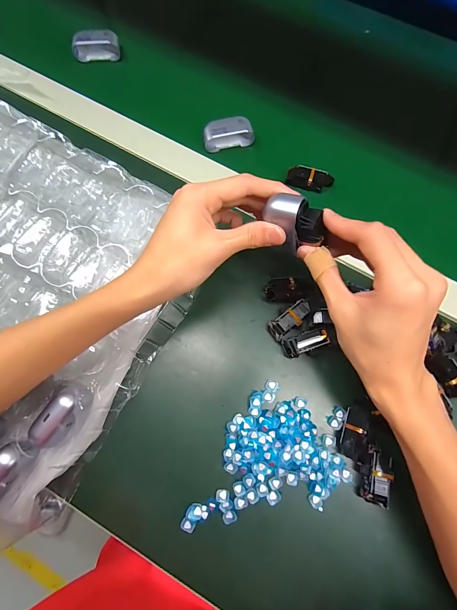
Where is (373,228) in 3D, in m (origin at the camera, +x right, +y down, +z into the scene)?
(0.096, -0.050, 0.200)

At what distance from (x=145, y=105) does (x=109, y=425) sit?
0.67 m

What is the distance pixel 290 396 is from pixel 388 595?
0.19 meters

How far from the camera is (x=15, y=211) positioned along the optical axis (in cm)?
35.6

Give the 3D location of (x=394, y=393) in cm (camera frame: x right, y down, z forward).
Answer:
(12.1, 6.4, 22.1)

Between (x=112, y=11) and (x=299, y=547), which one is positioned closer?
(x=299, y=547)

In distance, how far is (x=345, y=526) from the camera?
28.3cm

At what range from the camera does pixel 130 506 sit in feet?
0.94

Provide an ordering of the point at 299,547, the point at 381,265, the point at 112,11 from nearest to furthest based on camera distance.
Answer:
the point at 381,265
the point at 299,547
the point at 112,11

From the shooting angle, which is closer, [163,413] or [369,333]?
[369,333]

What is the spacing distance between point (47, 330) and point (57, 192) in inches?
8.36

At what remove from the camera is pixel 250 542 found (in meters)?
0.28

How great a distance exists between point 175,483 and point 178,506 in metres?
0.02

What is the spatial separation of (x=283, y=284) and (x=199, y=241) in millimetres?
120

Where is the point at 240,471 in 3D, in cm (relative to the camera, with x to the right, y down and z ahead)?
(1.2, 15.8, 28.8)

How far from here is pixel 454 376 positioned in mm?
292

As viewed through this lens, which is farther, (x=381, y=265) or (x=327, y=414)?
(x=327, y=414)

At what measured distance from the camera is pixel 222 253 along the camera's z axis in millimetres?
237

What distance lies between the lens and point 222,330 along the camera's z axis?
332mm

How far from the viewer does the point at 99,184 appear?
36.1 cm

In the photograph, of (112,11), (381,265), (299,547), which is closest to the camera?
(381,265)

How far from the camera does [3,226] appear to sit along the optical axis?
13.84 inches

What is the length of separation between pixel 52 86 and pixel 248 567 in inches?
23.41
